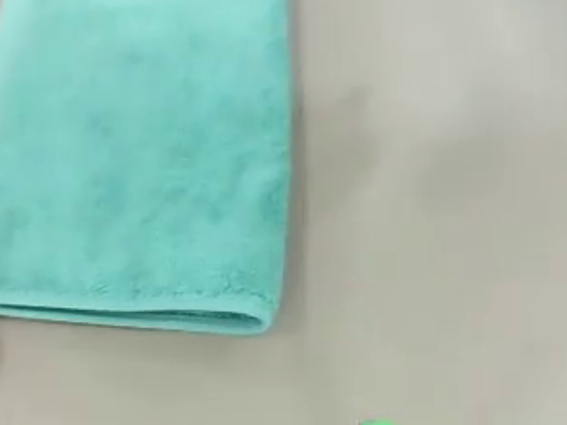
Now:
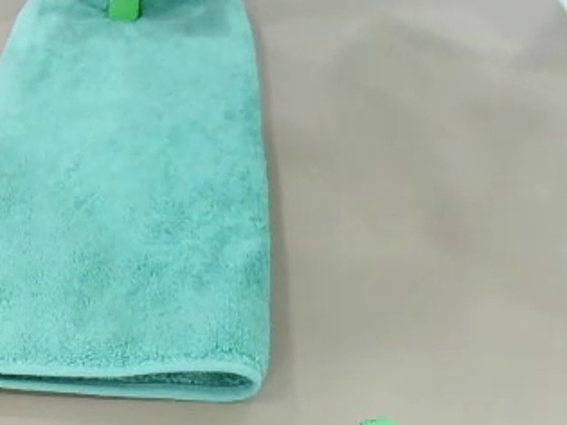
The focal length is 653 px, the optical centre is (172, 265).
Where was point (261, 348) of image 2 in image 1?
[273, 286]
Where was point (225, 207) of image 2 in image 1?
[245, 128]
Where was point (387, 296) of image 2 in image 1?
[407, 229]
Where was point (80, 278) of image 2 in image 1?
[93, 202]
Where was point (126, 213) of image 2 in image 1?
[142, 132]
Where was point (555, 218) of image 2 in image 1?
out of view
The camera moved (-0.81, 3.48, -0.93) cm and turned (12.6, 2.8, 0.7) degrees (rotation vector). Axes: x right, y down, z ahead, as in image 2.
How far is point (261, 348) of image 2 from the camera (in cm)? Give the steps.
In image 1: (273, 286)
Lens distortion: small
With the camera's turn undone = (273, 286) rotated by (-12.6, -2.8, -0.7) degrees = (244, 431)
Disparity in y = 431 - 348 = 83 px
Pixels from centre = 431 - 265 = 166 px
Depth = (focal length * move down - pixels from centre * move ahead) / disparity = (653 * 3.48 - 166 * (-0.93)) / 83 = (2272.44 - (-154.38)) / 83 = 2426.82 / 83 = 29.2 cm
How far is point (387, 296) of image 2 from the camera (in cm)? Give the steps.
In image 1: (407, 229)
Lens distortion: too large to triangulate
Estimated depth: about 33.3 cm
